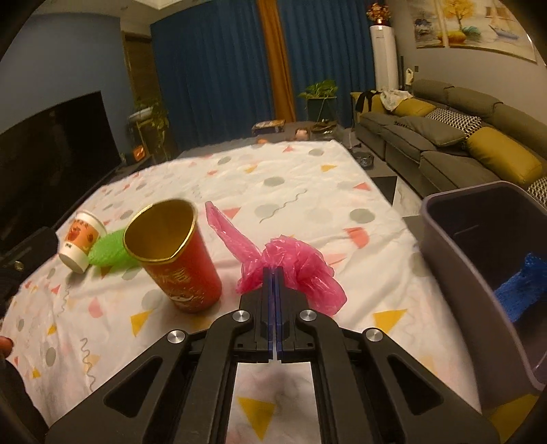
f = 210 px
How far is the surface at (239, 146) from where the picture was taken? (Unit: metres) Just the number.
2.69
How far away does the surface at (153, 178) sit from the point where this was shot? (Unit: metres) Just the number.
0.46
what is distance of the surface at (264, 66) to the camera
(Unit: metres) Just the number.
2.35
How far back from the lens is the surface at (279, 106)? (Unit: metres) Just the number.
2.71
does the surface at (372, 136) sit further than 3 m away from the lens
No
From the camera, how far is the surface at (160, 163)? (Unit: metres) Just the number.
2.16
